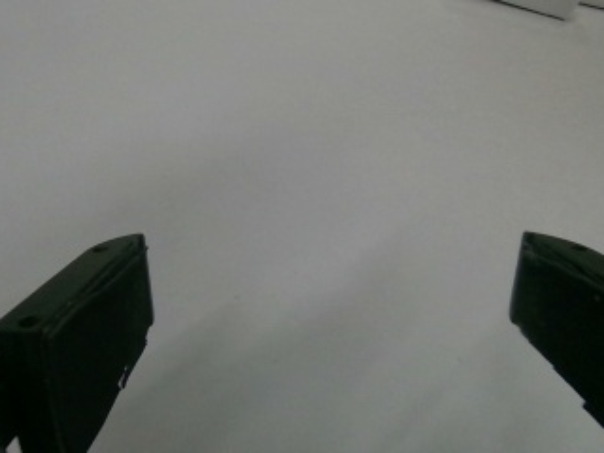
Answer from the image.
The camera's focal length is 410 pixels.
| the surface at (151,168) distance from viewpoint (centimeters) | 16.0 |
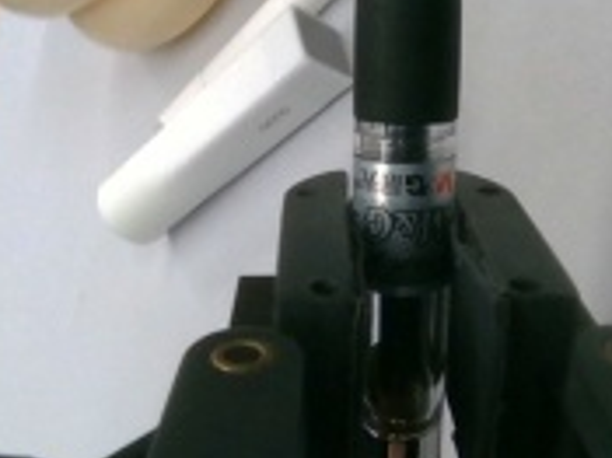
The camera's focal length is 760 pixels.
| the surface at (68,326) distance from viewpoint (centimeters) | 28.6 |
